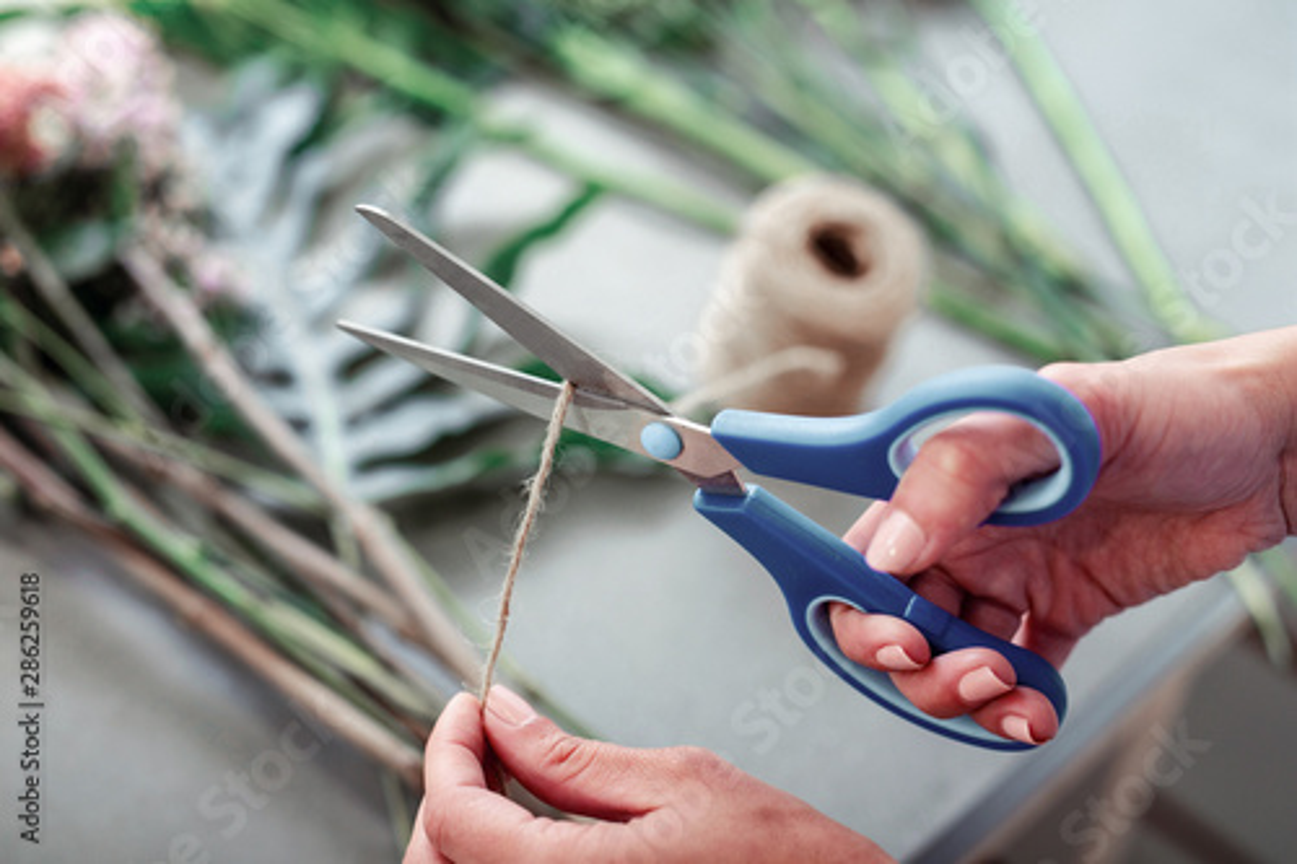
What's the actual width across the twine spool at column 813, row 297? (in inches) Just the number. 2.5
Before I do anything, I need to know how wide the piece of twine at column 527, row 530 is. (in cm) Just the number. 0.3
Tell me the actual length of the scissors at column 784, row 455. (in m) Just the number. 0.211
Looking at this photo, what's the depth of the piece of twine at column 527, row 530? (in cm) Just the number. 42.1
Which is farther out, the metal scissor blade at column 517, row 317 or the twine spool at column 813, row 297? twine spool
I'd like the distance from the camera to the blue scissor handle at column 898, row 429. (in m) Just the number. 0.388
